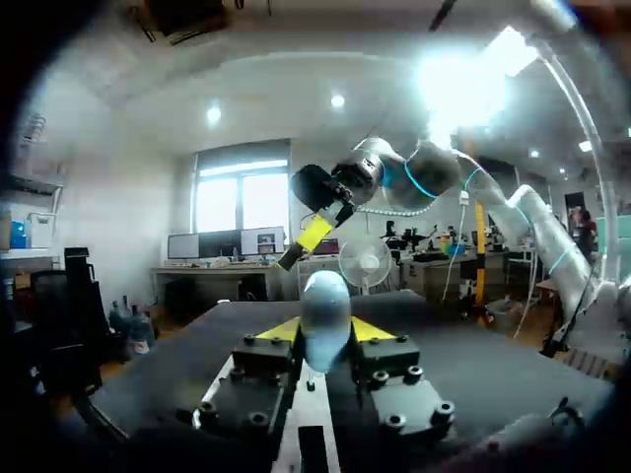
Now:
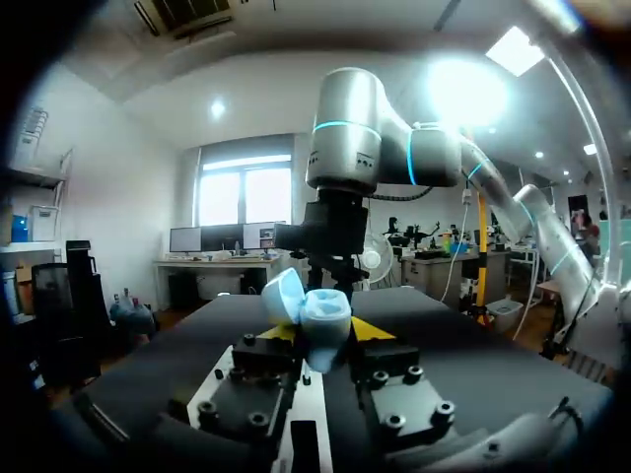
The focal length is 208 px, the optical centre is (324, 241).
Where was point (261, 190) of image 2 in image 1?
[258, 196]
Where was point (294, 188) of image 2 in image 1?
[291, 193]
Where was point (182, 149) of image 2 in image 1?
[179, 155]
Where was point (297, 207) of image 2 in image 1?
[294, 211]
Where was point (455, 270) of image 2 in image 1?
[454, 272]
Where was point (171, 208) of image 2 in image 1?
[168, 214]
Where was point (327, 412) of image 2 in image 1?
[332, 415]
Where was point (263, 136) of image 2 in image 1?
[259, 142]
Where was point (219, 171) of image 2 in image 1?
[216, 177]
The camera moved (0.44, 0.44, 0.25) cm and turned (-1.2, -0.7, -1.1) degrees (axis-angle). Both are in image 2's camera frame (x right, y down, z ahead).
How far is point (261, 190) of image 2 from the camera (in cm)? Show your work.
In image 1: (258, 196)
Lens distortion: small
Without the rotation = (258, 196) rotated by (1.2, 0.7, 1.1) degrees = (261, 190)
Shift in x = 261 - 261 = 0 px, too small to triangulate
Depth by eye ≈ 288.2 cm
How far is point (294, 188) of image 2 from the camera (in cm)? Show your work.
In image 1: (291, 193)
Lens distortion: small
Without the rotation = (291, 193) rotated by (1.2, 0.7, 1.1) degrees = (294, 188)
Shift in x = 294 - 294 = 0 px, too small to triangulate
Depth by eye ≈ 280.6 cm
